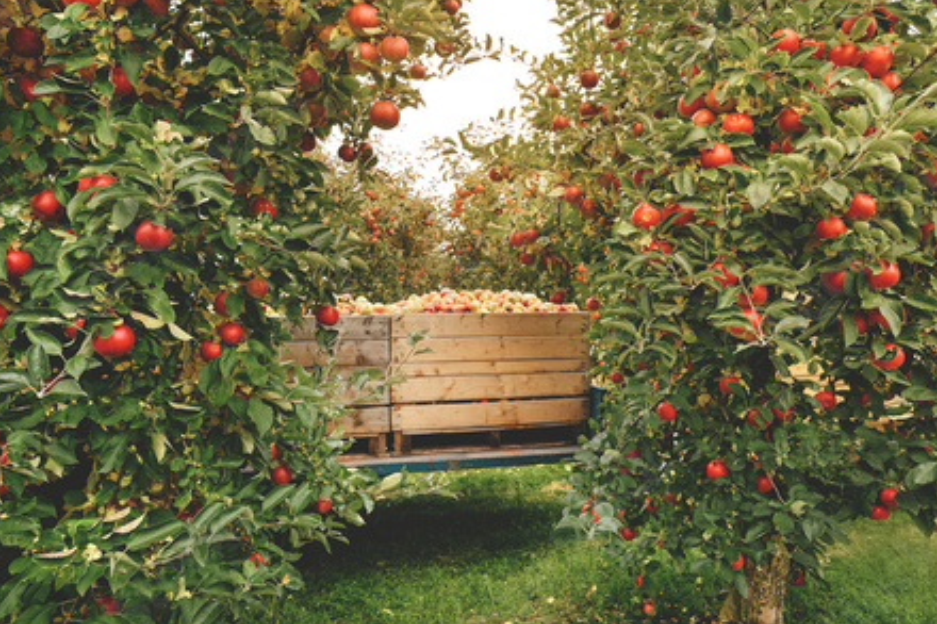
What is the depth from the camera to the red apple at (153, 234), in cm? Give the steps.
Opposite edges: (134, 236), (172, 236)
True span across the view ~ 8.1 cm
Span in pixels = 172 - 134 = 38 px
Focal length ~ 590 px
Depth = focal length * true span / span in pixels = 590 * 8.1 / 38 = 125.8 cm
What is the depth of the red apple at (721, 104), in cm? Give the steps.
Opposite edges: (716, 83), (731, 111)
True span across the view ~ 10.2 cm
Span in pixels = sqrt((731 - 716)**2 + (111 - 83)**2) = 32 px
Depth = focal length * true span / span in pixels = 590 * 10.2 / 32 = 188.1 cm
